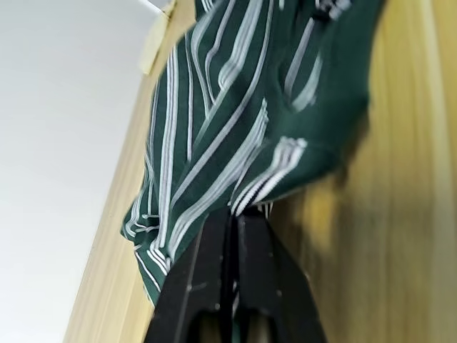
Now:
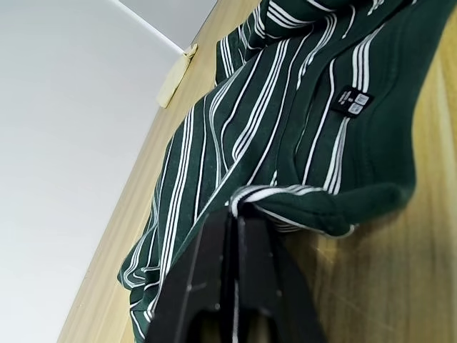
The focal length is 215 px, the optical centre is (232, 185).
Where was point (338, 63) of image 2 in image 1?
out of view
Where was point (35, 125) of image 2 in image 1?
[18, 104]
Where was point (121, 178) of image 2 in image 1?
[114, 153]
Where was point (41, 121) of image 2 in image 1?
[23, 99]
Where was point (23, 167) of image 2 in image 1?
[13, 148]
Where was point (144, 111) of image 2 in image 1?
[128, 81]
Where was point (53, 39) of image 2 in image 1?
[23, 11]
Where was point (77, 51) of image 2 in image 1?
[50, 20]
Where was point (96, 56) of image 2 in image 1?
[70, 25]
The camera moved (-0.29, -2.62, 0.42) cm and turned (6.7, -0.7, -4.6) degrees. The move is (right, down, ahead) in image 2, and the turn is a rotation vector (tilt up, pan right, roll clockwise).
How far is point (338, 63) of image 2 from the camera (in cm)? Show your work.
In image 1: out of view, so can't triangulate
Depth by eye ≈ 13.0 cm
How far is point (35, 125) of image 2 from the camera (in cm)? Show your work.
In image 1: (18, 104)
Lens distortion: small
Corrected for the turn = (18, 104) rotated by (-6.7, 0.7, 4.6) degrees = (37, 117)
Disparity in y = 117 - 125 = -8 px, too small to triangulate
Depth by eye ≈ 58.0 cm
